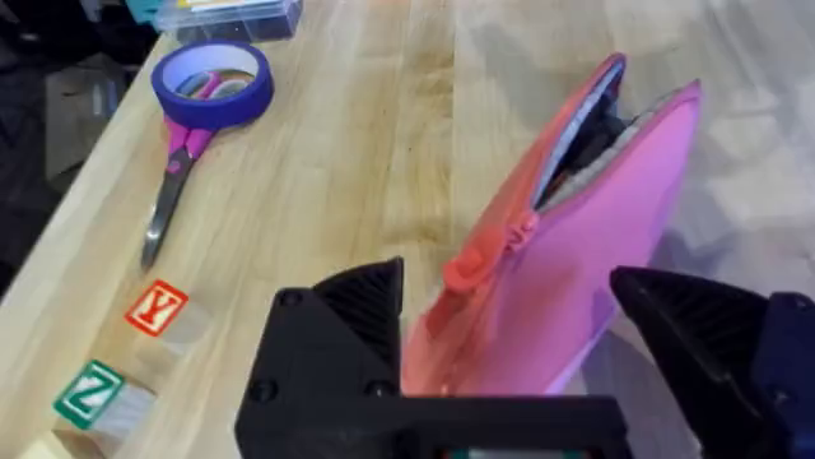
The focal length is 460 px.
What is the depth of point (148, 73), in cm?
46.4
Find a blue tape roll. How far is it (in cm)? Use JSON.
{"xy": [217, 114], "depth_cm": 38.1}
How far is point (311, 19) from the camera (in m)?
0.482
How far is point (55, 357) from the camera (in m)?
0.302
